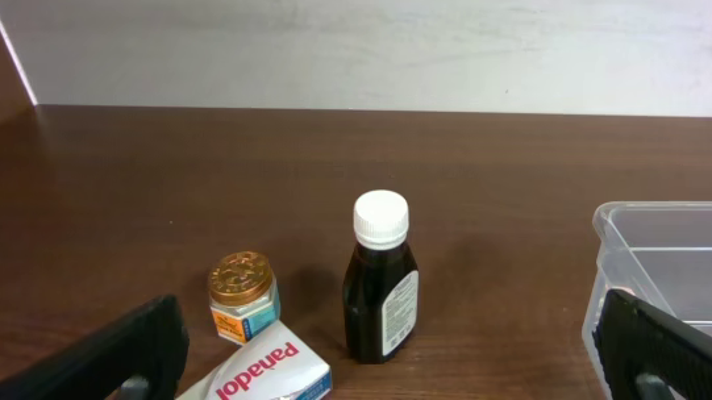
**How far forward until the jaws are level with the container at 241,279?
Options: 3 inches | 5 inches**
5 inches

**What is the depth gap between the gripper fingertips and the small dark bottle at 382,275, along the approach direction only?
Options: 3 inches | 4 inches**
4 inches

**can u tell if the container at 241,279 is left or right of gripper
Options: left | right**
left

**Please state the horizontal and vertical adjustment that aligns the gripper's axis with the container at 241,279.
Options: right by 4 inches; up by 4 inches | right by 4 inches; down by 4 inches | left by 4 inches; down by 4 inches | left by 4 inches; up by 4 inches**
left by 4 inches; down by 4 inches

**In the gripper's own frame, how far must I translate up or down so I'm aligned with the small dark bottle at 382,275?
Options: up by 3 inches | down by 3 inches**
down by 3 inches

